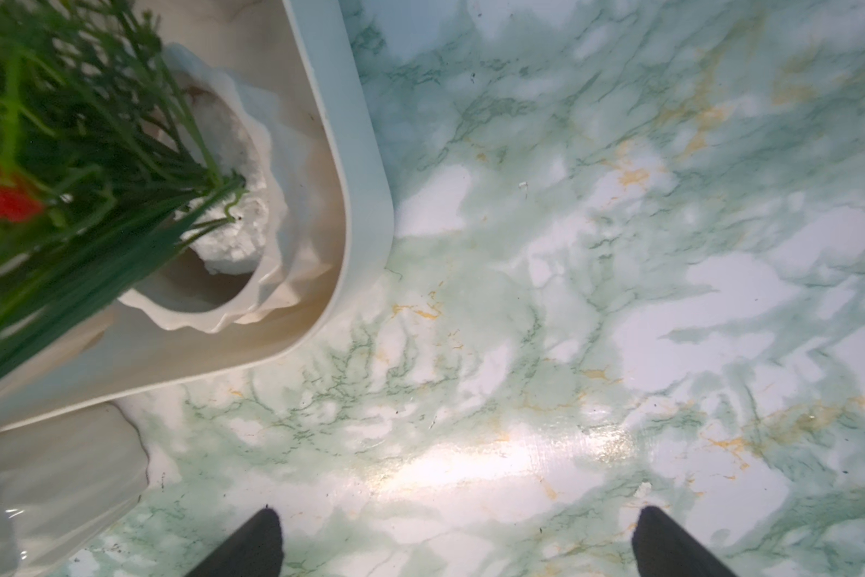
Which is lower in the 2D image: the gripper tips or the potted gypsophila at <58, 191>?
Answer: the gripper tips
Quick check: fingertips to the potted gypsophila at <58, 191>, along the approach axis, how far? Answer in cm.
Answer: 1.2
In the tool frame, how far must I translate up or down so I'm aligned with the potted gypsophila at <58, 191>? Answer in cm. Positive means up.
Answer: 7.7
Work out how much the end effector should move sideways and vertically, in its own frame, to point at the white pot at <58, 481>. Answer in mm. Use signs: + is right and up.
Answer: (-216, -76)
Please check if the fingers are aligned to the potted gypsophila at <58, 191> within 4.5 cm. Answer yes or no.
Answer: no
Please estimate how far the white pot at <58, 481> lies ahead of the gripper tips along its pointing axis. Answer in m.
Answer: 0.079
